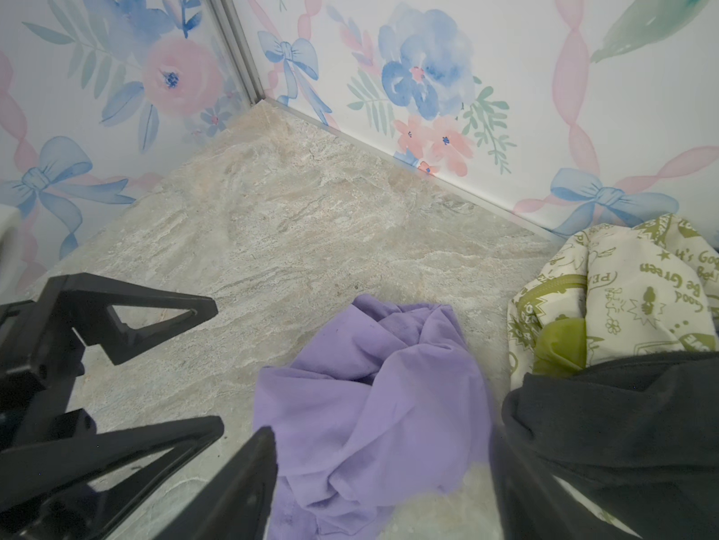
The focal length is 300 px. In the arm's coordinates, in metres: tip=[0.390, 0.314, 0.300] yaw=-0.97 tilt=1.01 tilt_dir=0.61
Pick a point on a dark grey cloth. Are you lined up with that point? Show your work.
Dark grey cloth: pixel (695, 441)
Going straight down, the gripper lands at: (384, 456)
Error right in the image ≈ 0.240 m
Error up in the image ≈ 0.007 m
Image right, in the arm's axes = (cos(yaw), sin(yaw)) = (cos(-0.97), sin(-0.97)) = (0.565, -0.825)
Image up, in the arm's axes = (-sin(yaw), cos(yaw)) = (0.825, 0.565)
Move = error right × image right + error up × image up = 0.240 × (0.565, -0.825) + 0.007 × (0.825, 0.565) = (0.141, -0.194) m
New position = tip + move = (0.390, 0.314) + (0.141, -0.194) = (0.531, 0.120) m
Length of the move = √(0.141² + (-0.194)²) = 0.240 m
Lined up (within 0.02 m)? 0.240 ≥ 0.02, so no
